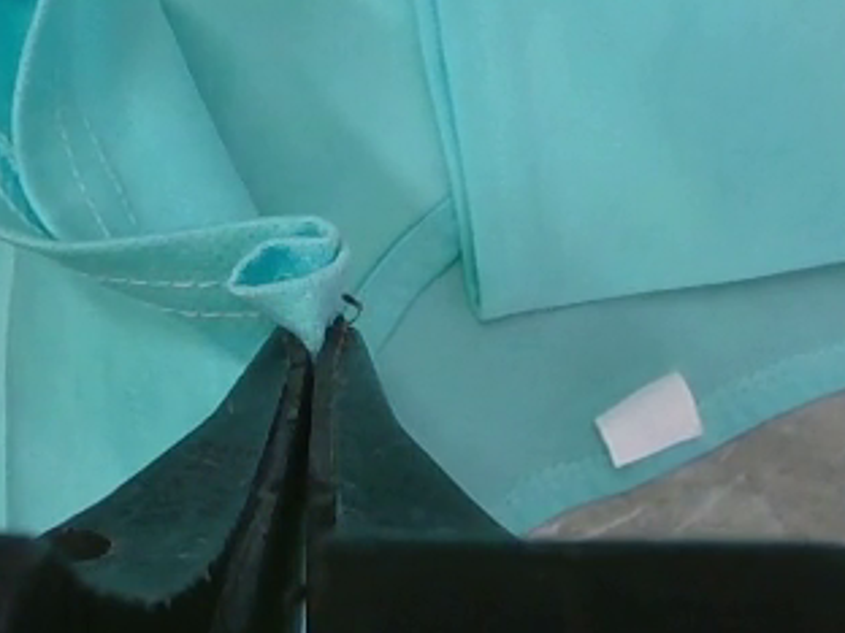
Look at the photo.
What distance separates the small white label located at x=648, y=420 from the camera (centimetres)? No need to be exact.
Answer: 27cm
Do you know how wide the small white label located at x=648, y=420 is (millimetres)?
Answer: 16mm
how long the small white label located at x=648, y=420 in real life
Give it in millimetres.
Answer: 26mm
